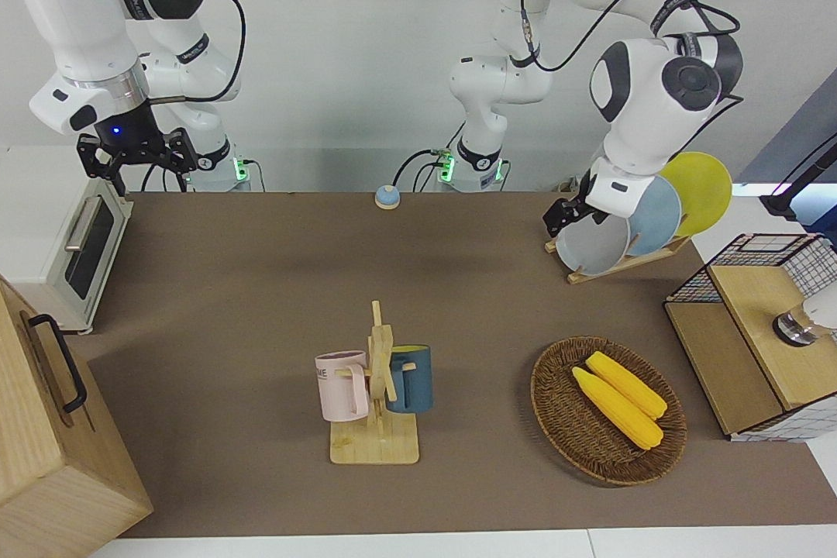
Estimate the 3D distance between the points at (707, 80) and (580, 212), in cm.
27.1
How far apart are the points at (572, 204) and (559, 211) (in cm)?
2.3
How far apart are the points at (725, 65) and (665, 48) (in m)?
0.080
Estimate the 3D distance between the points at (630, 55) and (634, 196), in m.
0.187
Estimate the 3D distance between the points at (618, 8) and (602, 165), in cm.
27.6
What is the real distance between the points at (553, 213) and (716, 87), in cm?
28.2
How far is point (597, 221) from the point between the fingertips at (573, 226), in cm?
4.5
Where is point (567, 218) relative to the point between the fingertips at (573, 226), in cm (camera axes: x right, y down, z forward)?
-3.9, -0.6, -6.4
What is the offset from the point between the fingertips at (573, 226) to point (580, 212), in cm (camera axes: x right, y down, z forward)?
-2.5, -1.5, -7.9
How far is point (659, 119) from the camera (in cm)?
58.2
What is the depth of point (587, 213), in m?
0.794
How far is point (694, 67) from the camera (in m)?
0.567
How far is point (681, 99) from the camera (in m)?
0.560
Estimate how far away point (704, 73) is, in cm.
56.5
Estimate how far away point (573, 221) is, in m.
0.811
